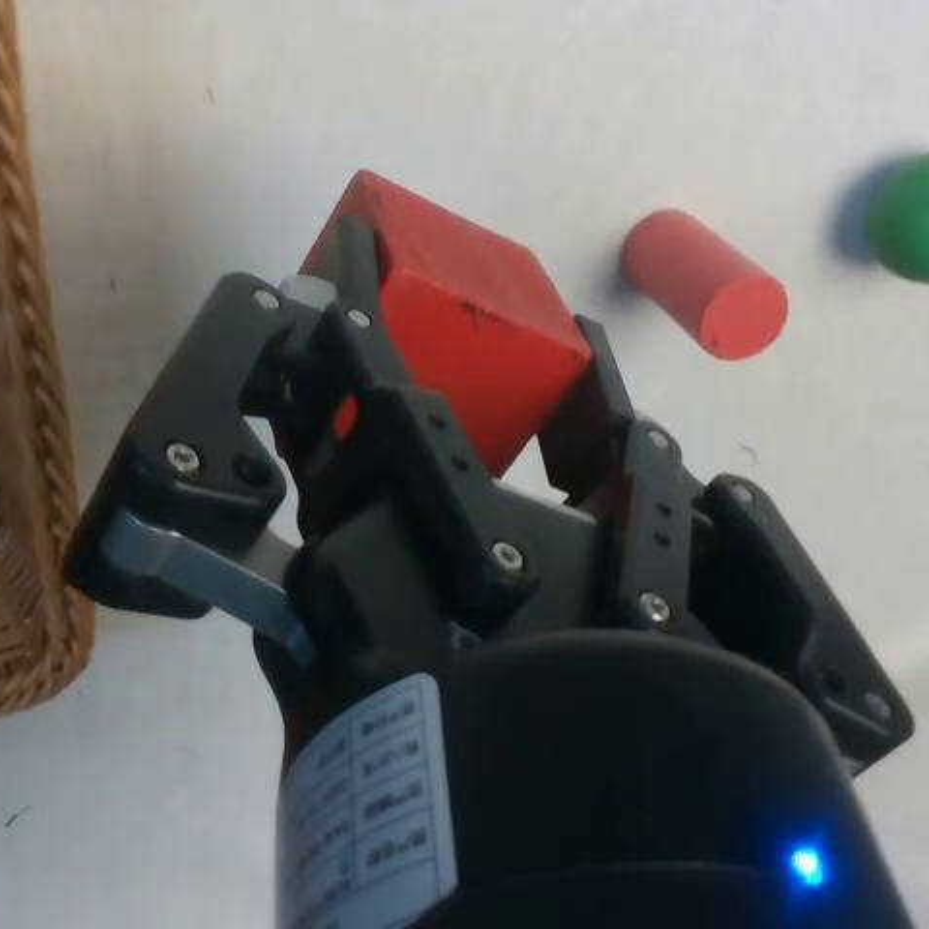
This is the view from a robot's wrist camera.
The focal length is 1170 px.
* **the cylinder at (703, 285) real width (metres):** 0.027
